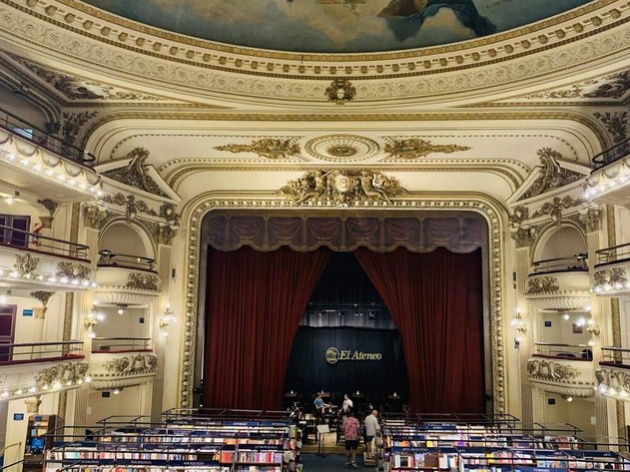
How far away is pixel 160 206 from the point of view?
1492cm

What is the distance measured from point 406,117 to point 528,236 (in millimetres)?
5375

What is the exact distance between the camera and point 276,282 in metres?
16.6

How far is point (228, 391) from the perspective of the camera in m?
15.8

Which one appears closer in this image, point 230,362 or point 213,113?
point 213,113

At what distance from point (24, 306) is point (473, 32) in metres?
11.6

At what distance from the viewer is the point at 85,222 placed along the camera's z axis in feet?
40.1

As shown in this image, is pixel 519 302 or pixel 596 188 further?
pixel 519 302

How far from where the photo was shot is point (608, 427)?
10370 mm

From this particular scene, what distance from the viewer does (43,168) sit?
999cm

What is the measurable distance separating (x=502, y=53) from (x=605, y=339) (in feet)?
20.2

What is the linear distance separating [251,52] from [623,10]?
659 cm

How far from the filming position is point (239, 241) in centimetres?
1602

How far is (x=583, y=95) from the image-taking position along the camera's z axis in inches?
402

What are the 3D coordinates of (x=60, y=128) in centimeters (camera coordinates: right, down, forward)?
(-542, -229, 1165)

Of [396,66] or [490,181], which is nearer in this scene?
[396,66]

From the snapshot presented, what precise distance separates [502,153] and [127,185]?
9415mm

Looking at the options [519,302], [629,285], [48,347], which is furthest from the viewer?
[519,302]

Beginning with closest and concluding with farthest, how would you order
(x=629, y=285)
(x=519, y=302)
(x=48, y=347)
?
(x=629, y=285) < (x=48, y=347) < (x=519, y=302)

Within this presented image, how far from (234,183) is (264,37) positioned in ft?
18.4

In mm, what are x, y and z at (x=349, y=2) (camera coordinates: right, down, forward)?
(687, -4530, 10443)

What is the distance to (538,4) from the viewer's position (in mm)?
9506

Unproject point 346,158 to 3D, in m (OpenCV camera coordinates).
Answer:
(0.84, -2.02, 13.90)
